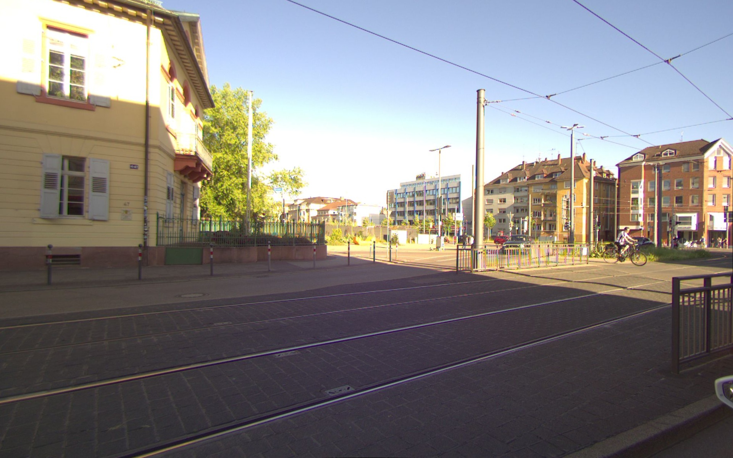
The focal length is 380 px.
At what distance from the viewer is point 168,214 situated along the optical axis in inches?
626

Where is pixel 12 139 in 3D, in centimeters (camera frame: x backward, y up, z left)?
(-1182, 279, 1122)

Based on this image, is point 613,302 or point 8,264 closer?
point 613,302

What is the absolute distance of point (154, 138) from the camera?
1383cm

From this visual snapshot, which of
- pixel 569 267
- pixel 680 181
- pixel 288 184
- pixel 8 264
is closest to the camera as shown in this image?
pixel 8 264

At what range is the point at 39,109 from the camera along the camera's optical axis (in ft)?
39.8

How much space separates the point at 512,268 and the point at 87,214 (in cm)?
1515

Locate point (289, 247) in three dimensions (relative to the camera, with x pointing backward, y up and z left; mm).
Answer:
(-17374, -719, 3680)

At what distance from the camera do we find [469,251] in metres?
13.0

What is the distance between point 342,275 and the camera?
469 inches

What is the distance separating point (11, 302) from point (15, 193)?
6764 millimetres

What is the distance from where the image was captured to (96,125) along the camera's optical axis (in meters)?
13.0

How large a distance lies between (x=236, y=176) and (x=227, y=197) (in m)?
3.19

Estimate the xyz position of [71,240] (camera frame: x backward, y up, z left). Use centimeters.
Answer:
(-1266, -27, 1002)

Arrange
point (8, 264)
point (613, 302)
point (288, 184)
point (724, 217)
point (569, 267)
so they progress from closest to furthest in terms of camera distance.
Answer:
point (613, 302)
point (8, 264)
point (569, 267)
point (288, 184)
point (724, 217)

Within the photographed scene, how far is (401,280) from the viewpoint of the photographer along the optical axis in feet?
33.6

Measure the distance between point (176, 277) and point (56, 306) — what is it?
4.28 metres

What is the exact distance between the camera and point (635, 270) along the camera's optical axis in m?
14.1

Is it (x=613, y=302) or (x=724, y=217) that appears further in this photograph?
(x=724, y=217)

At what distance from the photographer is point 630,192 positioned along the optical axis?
262ft

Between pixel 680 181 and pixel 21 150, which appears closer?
pixel 21 150

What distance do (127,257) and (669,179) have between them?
93.2 meters

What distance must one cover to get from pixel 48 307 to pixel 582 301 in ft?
33.4
